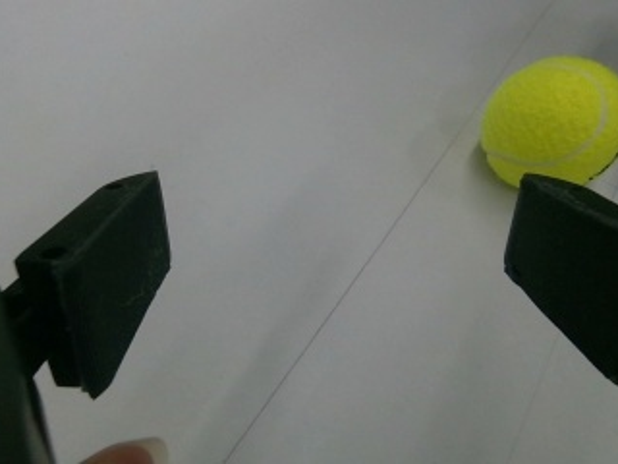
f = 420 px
Q: Is pixel (371, 408) nearer to the camera than pixel (481, 64), or the other way round?
A: Pixel (371, 408)
Q: How far is the ball located at (557, 118) from where the picture was taken? Round it.
A: 18 cm
Q: Estimate the distance from the camera to pixel (223, 439). Round it.
A: 16 cm
Q: What's the 3D distance pixel (547, 209) to the ball located at (557, 118)? Round it.
A: 12 cm
Q: Can you estimate how far pixel (551, 202) is from pixel (481, 64)? Round it.
A: 23 cm
Q: Pixel (178, 383) from pixel (576, 435), distance? Round it.
A: 17 cm
Q: Looking from the camera, how much further away is pixel (576, 435) than pixel (551, 202)? Round it.
A: 9 cm
